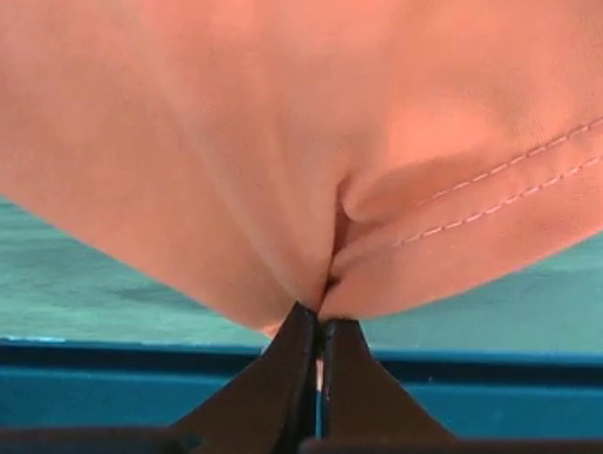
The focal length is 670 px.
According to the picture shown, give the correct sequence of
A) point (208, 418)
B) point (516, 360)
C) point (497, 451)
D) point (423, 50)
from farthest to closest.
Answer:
point (516, 360)
point (423, 50)
point (208, 418)
point (497, 451)

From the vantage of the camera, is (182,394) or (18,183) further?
(182,394)

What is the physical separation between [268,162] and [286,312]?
0.040 meters

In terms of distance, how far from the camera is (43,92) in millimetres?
119

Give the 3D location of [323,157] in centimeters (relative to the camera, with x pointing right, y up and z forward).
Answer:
(0.4, 1.2, 12.0)

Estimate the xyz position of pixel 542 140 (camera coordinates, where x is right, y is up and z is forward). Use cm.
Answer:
(4.3, 1.6, 11.8)

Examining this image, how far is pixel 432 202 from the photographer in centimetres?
12.6

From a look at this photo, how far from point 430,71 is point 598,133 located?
0.033 meters

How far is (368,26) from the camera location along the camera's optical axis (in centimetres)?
10.6

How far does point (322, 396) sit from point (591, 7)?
73mm

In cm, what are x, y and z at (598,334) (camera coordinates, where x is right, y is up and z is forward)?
(7.0, -2.5, 15.3)

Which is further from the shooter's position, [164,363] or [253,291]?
[164,363]

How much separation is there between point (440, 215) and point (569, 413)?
8.5 cm

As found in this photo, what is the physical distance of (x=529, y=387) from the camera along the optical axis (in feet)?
0.560

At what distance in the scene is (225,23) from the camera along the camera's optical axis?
0.354 ft

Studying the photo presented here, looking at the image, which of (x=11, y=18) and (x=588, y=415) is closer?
(x=11, y=18)

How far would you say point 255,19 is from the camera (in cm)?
10.7

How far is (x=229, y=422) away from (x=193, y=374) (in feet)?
0.310

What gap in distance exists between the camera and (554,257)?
0.137 m

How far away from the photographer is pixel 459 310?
0.150 metres

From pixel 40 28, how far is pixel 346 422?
0.079m

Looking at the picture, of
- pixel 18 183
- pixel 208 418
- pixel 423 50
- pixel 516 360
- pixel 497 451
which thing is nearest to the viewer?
pixel 497 451

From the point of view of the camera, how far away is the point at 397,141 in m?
0.118
